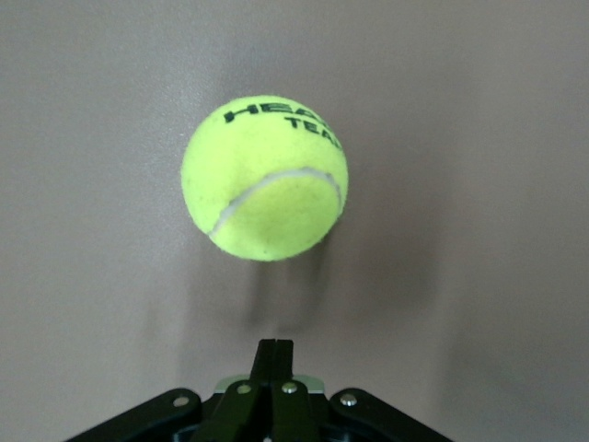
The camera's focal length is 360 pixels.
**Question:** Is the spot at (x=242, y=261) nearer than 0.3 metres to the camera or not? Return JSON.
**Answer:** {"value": true}

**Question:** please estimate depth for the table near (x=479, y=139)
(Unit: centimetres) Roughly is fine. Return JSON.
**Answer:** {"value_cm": 19}

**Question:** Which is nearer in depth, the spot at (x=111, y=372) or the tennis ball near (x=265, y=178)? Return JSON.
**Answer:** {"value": "tennis ball near (x=265, y=178)"}

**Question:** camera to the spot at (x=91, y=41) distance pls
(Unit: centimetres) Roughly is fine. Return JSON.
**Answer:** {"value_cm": 16}

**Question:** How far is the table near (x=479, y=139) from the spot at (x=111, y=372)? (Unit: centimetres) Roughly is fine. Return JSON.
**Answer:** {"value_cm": 23}

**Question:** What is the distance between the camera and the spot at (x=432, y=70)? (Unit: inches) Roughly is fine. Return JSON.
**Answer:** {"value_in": 7}

